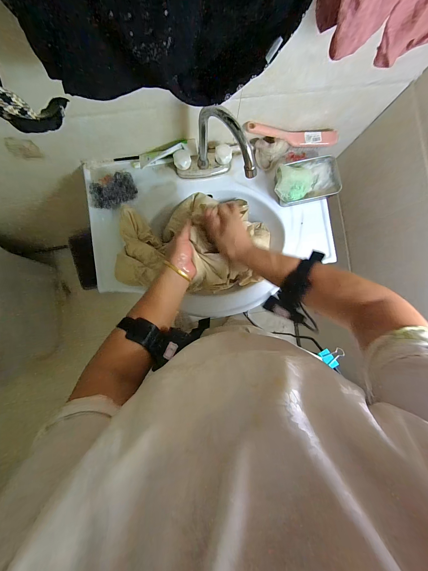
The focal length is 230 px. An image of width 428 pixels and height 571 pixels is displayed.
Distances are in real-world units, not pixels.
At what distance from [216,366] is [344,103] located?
2.015ft

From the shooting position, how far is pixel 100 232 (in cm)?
57.2

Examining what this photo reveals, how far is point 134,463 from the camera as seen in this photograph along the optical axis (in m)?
0.16

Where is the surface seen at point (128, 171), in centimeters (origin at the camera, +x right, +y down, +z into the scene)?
(-21.4, -28.5, 57.5)

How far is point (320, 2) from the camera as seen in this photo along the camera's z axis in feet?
0.79

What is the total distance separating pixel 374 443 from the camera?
0.523ft

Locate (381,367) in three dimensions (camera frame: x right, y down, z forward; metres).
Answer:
(0.169, 0.083, 0.232)

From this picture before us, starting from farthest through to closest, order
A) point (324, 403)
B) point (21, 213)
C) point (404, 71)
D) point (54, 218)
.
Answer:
point (54, 218) → point (21, 213) → point (404, 71) → point (324, 403)

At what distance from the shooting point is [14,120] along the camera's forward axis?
240mm

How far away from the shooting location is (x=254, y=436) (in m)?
0.17

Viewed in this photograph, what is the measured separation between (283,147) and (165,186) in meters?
0.31

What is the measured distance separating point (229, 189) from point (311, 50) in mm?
296

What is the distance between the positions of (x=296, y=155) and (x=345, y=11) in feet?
1.27

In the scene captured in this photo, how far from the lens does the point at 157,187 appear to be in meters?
0.59

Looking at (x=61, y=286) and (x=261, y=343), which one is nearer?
(x=261, y=343)

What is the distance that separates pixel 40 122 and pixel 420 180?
673mm

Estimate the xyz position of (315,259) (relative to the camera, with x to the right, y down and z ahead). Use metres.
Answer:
(0.160, -0.041, 0.361)

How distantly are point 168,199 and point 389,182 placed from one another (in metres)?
0.56

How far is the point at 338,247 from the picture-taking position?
80.7 centimetres

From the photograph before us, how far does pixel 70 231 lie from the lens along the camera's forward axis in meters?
1.19

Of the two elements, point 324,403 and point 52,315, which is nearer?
point 324,403

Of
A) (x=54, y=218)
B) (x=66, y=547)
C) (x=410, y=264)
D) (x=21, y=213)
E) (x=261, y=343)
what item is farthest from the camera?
(x=54, y=218)

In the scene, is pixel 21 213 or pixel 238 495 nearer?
pixel 238 495
